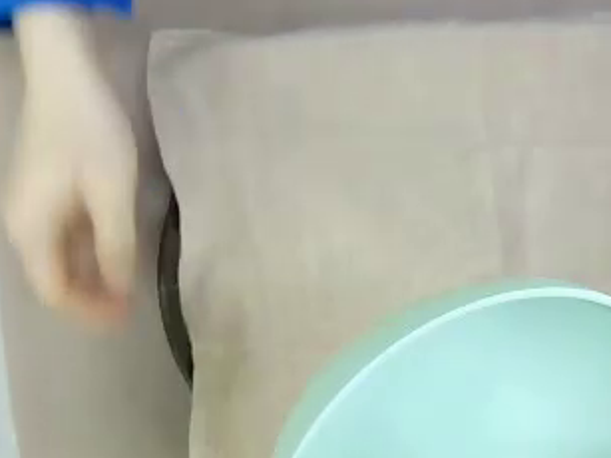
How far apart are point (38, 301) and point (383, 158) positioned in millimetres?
233

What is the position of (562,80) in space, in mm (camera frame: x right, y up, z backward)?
(167, 101, -450)

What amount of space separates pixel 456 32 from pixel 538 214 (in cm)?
12.7

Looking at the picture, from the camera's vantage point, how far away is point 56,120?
1.086 ft

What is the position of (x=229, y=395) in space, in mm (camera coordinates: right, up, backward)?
(-46, -99, -425)

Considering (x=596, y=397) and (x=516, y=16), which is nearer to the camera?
(x=596, y=397)

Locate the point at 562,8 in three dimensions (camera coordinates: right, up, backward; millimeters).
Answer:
(173, 154, -459)

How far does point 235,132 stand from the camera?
1.445 ft

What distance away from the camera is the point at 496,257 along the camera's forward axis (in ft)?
1.433

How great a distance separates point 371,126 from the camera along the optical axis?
1.458 feet

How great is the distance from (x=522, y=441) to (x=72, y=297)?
252mm

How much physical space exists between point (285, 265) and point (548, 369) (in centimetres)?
28.7

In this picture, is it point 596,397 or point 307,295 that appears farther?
point 307,295

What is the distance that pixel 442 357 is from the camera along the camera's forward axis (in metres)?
0.154

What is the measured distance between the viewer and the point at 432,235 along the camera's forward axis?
17.25 inches

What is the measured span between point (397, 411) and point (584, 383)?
4.5 cm

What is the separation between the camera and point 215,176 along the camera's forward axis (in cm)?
43.7

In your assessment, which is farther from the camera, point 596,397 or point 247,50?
point 247,50

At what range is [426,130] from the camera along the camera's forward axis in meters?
0.445

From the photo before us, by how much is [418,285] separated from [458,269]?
0.027m

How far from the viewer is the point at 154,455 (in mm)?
427
